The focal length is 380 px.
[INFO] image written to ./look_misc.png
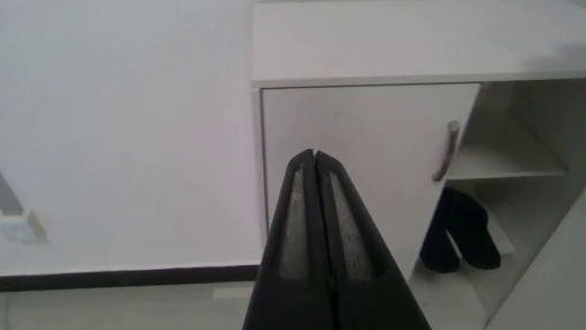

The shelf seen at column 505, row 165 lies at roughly 65.6 cm from the camera.
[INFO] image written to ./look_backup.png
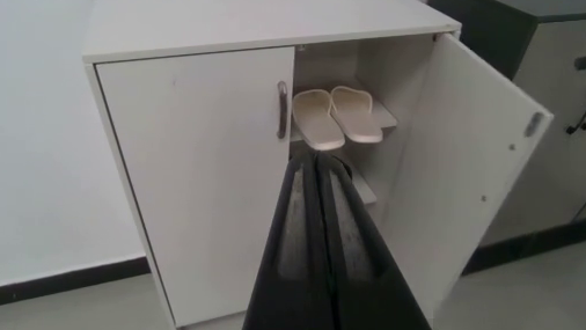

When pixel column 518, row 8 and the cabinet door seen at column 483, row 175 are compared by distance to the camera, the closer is the cabinet door seen at column 483, row 175.
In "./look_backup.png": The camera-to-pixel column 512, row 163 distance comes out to 51.8 cm.
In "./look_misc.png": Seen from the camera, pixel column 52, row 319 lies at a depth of 101.0 cm.
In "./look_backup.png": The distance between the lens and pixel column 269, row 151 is 61.0 cm.
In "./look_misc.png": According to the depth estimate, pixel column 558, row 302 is 71.6 cm from the camera.
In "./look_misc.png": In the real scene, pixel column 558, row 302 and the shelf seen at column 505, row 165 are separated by 30.1 cm, point to point.
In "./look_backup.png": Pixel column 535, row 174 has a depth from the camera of 93.8 cm.
